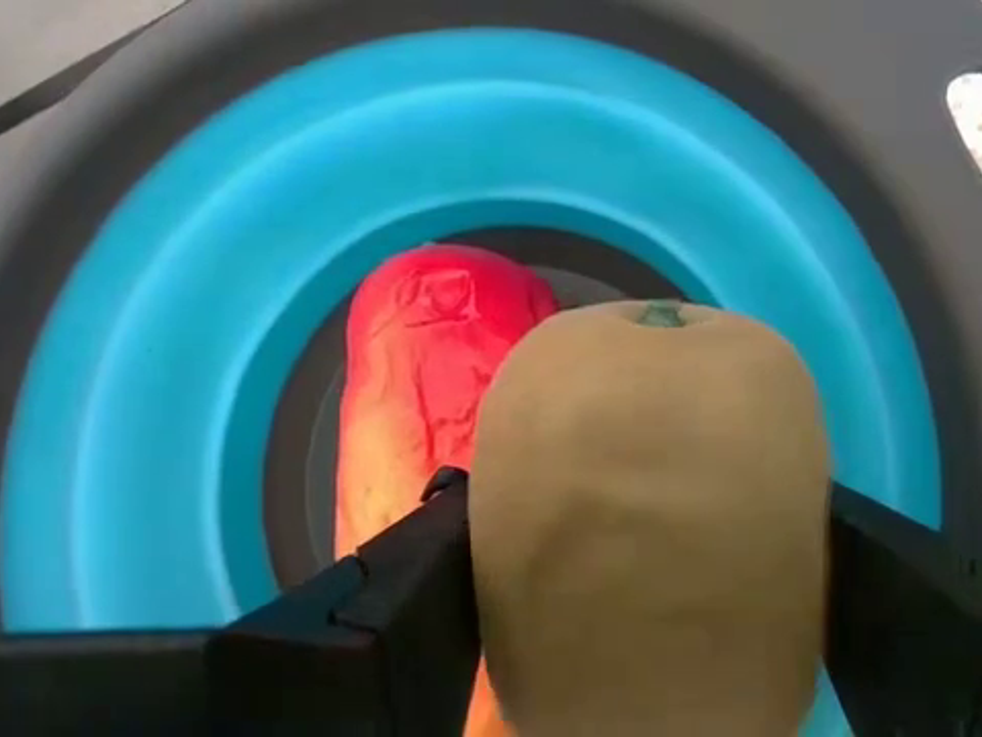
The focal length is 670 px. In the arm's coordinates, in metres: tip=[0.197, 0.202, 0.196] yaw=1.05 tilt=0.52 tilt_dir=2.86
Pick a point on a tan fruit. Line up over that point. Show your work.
Tan fruit: at (653, 510)
Where the gripper would land: (635, 490)
Error right in the picture ≈ 0.004 m
Error up in the picture ≈ -0.001 m
Picture right, in the arm's axes = (cos(yaw), sin(yaw)) = (cos(1.05), sin(1.05)) = (0.498, 0.867)
Picture up, in the arm's axes = (-sin(yaw), cos(yaw)) = (-0.867, 0.498)
Move = error right × picture right + error up × picture up = 0.004 × (0.498, 0.867) + (-0.001) × (-0.867, 0.498) = (0.003, 0.003) m
New position = tip + move = (0.197, 0.202) + (0.003, 0.003) = (0.200, 0.205) m
Length of the move = √(0.003² + 0.003²) = 0.004 m
Lined up already (within 0.02 m)? 0.004 < 0.02, so yes
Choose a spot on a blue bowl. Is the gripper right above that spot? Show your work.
Blue bowl: at (158, 410)
Where the gripper would land: (635, 490)
Error right in the picture ≈ -0.116 m
Error up in the picture ≈ 0.019 m
Picture right, in the arm's axes = (cos(yaw), sin(yaw)) = (cos(1.05), sin(1.05)) = (0.498, 0.867)
Picture up, in the arm's axes = (-sin(yaw), cos(yaw)) = (-0.867, 0.498)
Move = error right × picture right + error up × picture up = -0.116 × (0.498, 0.867) + 0.019 × (-0.867, 0.498) = (-0.074, -0.091) m
New position = tip + move = (0.197, 0.202) + (-0.074, -0.091) = (0.123, 0.111) m
Length of the move = √((-0.074)² + (-0.091)²) = 0.117 m
Lined up (within 0.02 m)? 0.117 ≥ 0.02, so no
